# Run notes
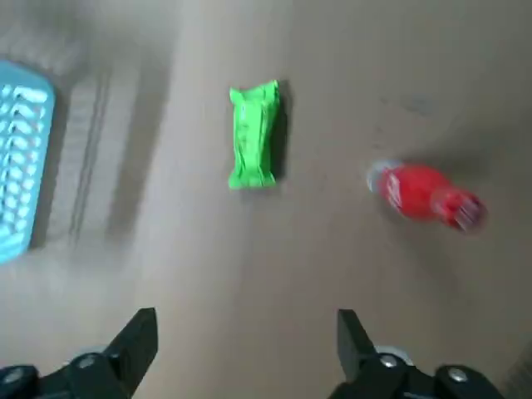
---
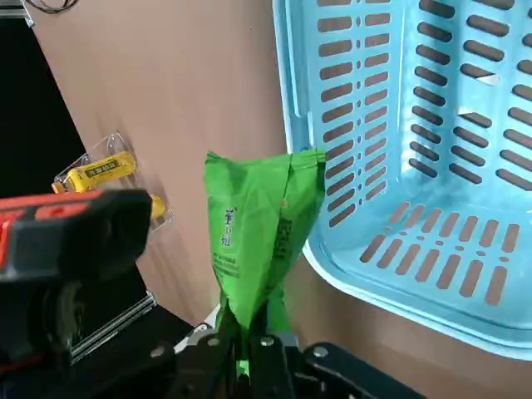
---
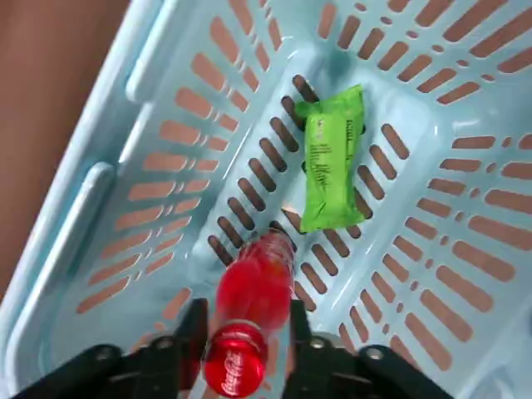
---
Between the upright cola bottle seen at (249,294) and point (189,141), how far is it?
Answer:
Roughly 10.5 cm in a straight line.
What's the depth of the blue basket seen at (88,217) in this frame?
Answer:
About 15.1 cm from the camera.
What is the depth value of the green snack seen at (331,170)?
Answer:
It's about 26.4 cm away.
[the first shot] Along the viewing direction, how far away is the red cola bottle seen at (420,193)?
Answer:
27.8 cm.
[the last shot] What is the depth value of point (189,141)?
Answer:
Its depth is about 20.8 cm.
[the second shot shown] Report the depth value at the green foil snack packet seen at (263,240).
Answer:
About 12.7 cm.
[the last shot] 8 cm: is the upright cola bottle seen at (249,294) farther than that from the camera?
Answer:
yes
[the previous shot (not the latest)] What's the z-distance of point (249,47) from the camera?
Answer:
About 50.6 cm from the camera.
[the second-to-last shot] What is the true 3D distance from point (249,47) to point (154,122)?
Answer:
Around 38.2 cm.
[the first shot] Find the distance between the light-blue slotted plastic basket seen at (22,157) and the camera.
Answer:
That's 38.6 cm.
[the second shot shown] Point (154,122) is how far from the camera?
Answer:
Depth: 79.1 cm.
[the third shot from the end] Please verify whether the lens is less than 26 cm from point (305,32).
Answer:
no
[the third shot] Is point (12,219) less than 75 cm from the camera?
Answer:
yes
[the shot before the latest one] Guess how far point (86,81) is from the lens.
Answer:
94.7 cm from the camera.
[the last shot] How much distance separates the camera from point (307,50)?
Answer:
Maybe 29.1 cm.
